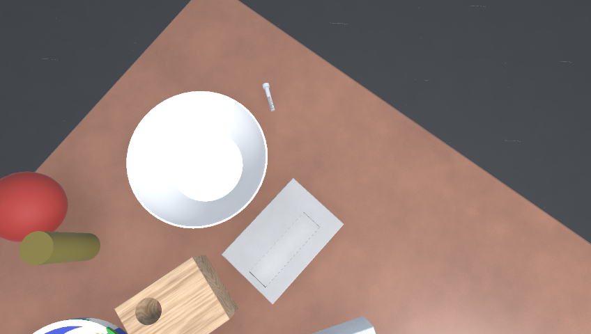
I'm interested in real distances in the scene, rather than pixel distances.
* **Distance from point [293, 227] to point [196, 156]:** 11cm
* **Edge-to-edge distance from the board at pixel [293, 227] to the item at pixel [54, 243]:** 11cm
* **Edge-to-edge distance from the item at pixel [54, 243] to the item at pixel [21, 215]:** 1cm
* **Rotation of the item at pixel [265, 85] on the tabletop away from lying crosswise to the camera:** 74 deg
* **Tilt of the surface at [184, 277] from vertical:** 90 deg
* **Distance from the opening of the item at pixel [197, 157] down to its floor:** 3cm
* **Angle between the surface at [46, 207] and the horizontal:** 62 deg
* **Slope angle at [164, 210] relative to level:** 58 deg
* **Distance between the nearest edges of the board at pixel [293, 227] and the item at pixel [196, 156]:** 2cm
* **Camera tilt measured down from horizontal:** 79 deg
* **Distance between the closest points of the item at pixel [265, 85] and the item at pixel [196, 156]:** 4cm
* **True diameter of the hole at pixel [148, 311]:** 2cm
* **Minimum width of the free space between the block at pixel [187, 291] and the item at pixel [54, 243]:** 5cm
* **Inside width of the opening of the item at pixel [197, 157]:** 11cm
